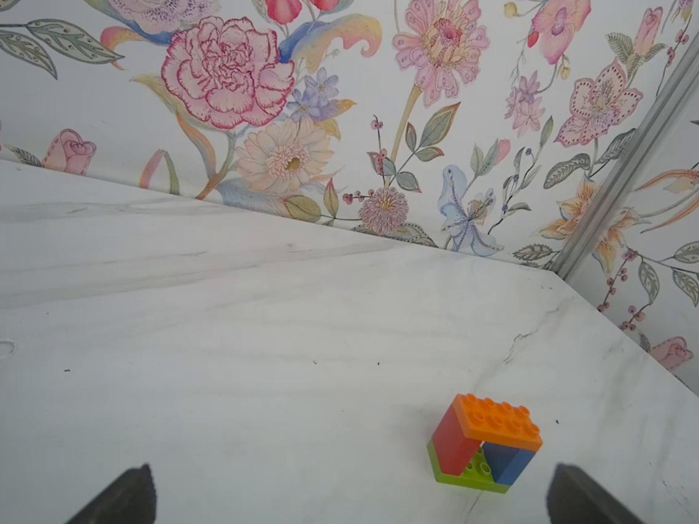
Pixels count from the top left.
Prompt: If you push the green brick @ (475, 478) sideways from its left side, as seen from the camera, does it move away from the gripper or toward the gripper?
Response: away from the gripper

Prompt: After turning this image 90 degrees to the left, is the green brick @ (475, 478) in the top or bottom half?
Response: top

